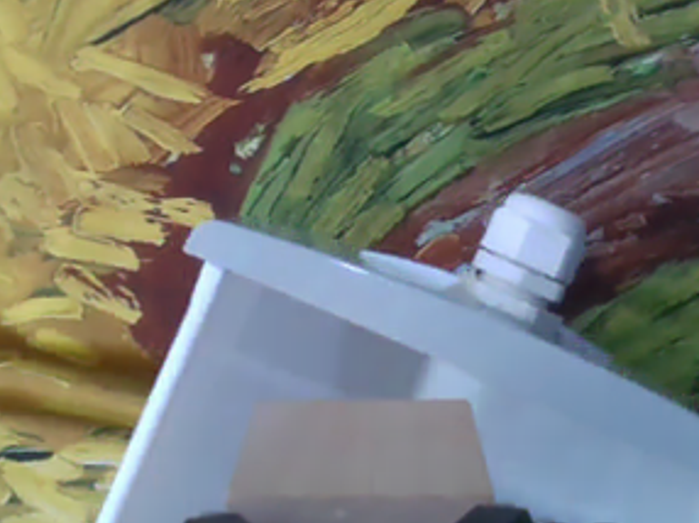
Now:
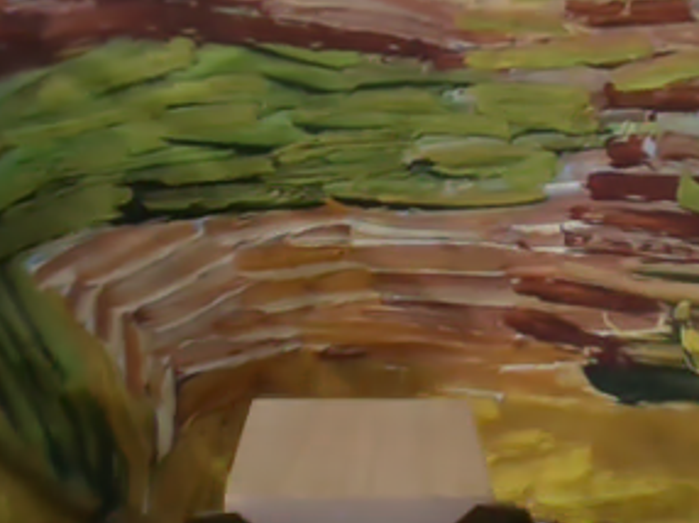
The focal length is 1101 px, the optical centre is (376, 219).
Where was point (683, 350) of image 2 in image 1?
out of view
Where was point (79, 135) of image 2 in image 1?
[648, 355]
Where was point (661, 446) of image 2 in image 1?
out of view
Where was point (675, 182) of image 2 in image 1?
out of view
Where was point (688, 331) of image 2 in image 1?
out of view
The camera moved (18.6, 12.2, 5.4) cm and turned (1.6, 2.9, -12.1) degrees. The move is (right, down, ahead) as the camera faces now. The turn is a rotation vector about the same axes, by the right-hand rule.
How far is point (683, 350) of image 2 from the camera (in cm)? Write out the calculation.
In image 1: out of view, so can't triangulate
Depth by eye ≈ 42.0 cm
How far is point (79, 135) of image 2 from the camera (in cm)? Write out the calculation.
In image 1: (648, 355)
Lens distortion: small
With the camera's turn undone = (648, 355) rotated by (-1.6, -2.9, 12.1) degrees = (554, 432)
Shift in x = 554 − 79 = 475 px
Pixels from centre = 554 − 376 = 178 px
Depth = (focal length × move right − pixels from centre × move ahead) / shift = (1101 × 18.6 − 178 × 5.4) / 475 = (20478.6 − 961.2) / 475 = 19517.4 / 475 = 41.1 cm
